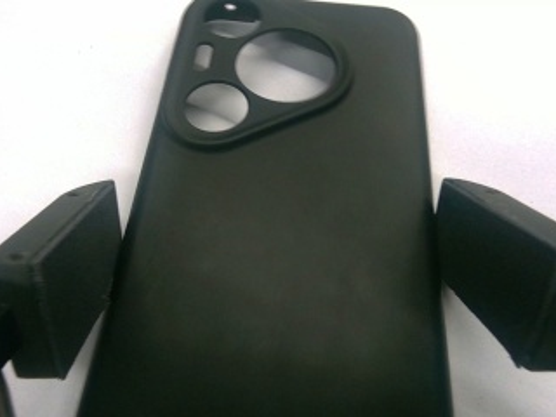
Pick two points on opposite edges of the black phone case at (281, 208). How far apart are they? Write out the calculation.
True size ≈ 6.9 cm
Opposite edges: (132, 208), (431, 208)
Size in pixels = 431 - 132 = 299 px
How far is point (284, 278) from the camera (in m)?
0.08
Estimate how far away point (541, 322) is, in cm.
6.0
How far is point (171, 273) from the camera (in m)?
0.08
